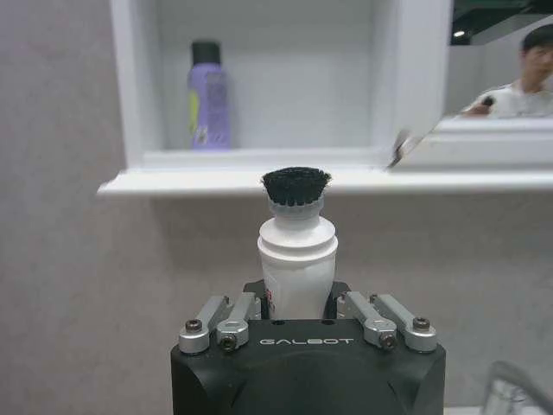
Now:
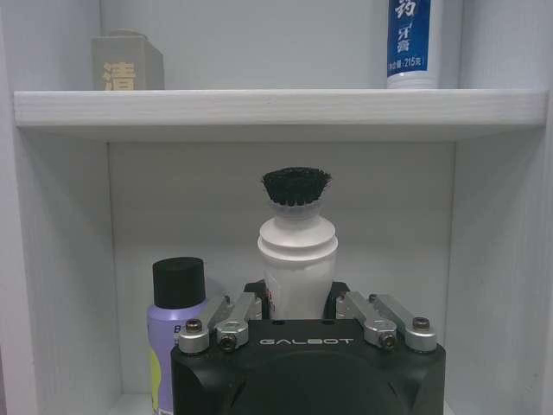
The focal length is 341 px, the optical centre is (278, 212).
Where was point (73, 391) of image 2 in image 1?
[148, 111]
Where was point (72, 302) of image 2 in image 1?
[146, 59]
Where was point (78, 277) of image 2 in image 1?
[147, 48]
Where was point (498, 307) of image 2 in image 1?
[387, 54]
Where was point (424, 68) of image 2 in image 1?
out of view
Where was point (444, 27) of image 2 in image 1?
out of view
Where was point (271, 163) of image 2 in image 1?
out of view
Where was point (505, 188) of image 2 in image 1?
out of view
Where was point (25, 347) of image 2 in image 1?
[130, 63]
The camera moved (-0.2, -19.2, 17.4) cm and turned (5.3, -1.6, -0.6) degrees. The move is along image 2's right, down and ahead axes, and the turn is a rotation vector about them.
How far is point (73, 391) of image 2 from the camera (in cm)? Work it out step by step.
In image 1: (148, 111)
Lens distortion: small
With the camera's turn undone = (148, 111) rotated by (-5.3, 1.6, 0.6) degrees = (162, 144)
Parallax in y = 144 - 391 = -247 px
Pixels from centre = 144 - 212 = -68 px
Depth = (focal length * move down - pixels from centre * move ahead) / parallax = (341 * (-19.2) - (-68) * 17.4) / (-247) = (-6547.2 - (-1183.2)) / (-247) = -5364 / (-247) = 21.7 cm
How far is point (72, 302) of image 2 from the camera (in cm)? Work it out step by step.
In image 1: (146, 59)
Lens distortion: small
With the camera's turn undone = (146, 59) rotated by (-5.3, 1.6, 0.6) degrees = (163, 96)
Parallax in y = 96 - 302 = -206 px
Pixels from centre = 96 - 212 = -116 px
Depth = (focal length * move down - pixels from centre * move ahead) / parallax = (341 * (-19.2) - (-116) * 17.4) / (-206) = (-6547.2 - (-2018.4)) / (-206) = -4528.8 / (-206) = 22.0 cm
